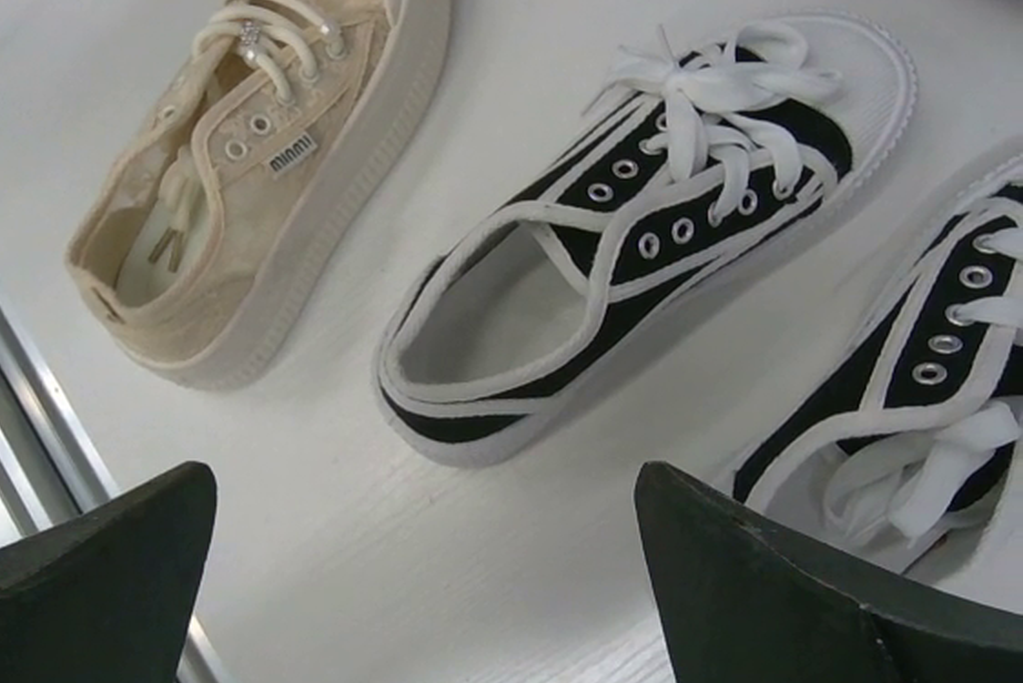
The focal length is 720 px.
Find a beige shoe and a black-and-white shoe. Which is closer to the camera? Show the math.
Beige shoe: pixel (208, 237), depth: about 28.2 cm
Black-and-white shoe: pixel (725, 150), depth: about 25.0 cm
Comparison: 25.0 < 28.2
Closer: black-and-white shoe
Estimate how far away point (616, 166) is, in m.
0.26
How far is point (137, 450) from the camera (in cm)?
36.2
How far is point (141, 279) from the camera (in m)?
0.32
